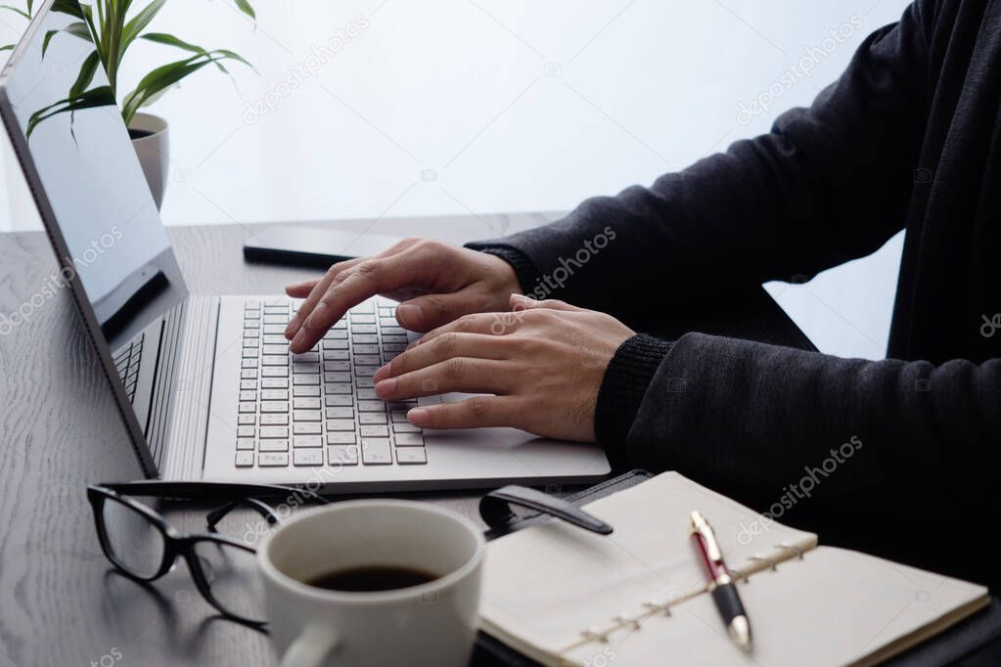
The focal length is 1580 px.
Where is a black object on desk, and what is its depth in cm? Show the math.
Position in the image: (311, 245)
Opposite edges: (244, 247), (401, 239)
Size in pixels = √((401 − 244)² + (247 − 239)²) = 157 px
Real size ≈ 13.7 cm
Distance from the camera = focal length × real size / size in pixels = 1580 × 13.7 / 157 = 137.9 cm
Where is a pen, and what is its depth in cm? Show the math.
Position in the image: (721, 583)
Opposite edges: (695, 512), (747, 651)
Size in pixels = √((747 − 695)² + (651 − 512)²) = 148 px
Real size ≈ 7.5 cm
Distance from the camera = focal length × real size / size in pixels = 1580 × 7.5 / 148 = 80.1 cm
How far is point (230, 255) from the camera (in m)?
1.364
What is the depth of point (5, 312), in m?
1.215
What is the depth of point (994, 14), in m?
1.186
